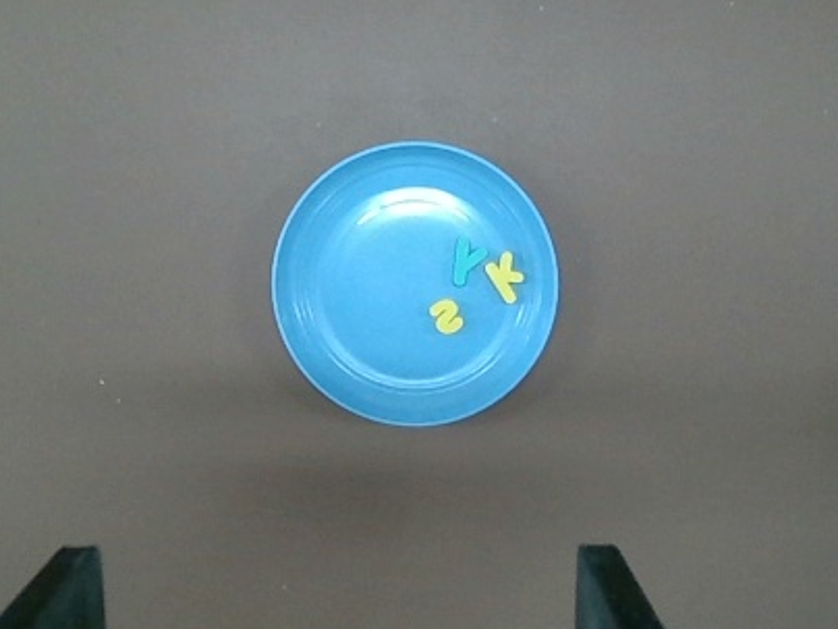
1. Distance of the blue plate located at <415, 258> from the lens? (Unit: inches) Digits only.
22.5
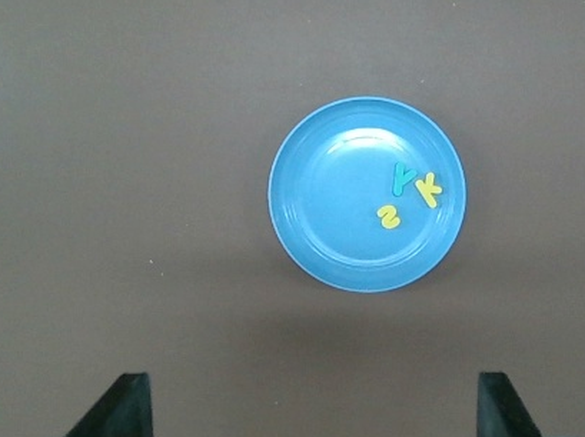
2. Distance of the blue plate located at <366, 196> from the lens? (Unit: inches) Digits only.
22.6
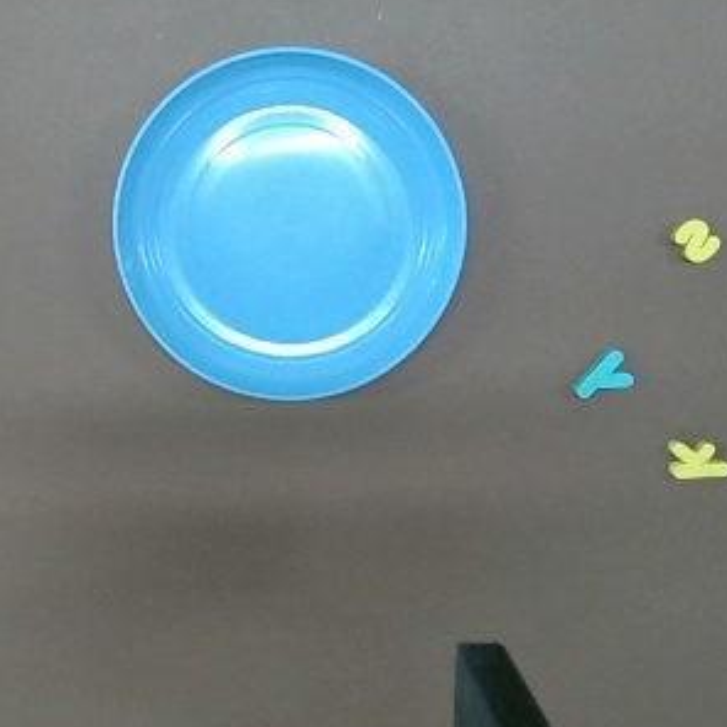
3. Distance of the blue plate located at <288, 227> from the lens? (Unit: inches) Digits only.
21.7
